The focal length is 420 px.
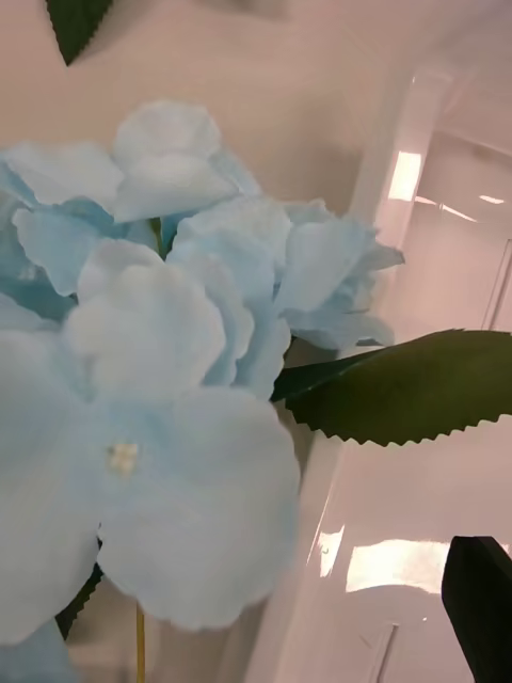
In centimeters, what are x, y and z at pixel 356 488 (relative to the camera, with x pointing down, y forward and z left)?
(6.4, 18.3, -4.7)

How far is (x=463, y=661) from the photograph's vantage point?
0.633 feet

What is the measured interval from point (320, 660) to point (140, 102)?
9.97 inches

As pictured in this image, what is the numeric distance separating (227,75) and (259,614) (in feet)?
0.754

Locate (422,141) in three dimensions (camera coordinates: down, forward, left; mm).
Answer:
(-83, 172, -71)

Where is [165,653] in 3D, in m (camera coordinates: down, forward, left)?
(0.140, 0.187, 0.038)

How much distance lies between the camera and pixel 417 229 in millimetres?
175

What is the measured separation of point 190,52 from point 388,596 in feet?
0.801

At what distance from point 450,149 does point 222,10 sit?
10.7cm

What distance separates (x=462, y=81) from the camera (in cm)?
17.1

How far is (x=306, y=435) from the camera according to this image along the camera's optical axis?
0.179m

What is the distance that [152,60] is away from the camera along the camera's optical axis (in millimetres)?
160

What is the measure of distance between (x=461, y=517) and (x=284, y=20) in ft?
0.729

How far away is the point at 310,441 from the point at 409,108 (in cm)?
14.4

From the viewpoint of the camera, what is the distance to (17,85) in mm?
157

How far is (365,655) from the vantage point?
0.620 ft

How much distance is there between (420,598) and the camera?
0.188 metres

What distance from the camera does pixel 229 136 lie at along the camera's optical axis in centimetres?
16.5
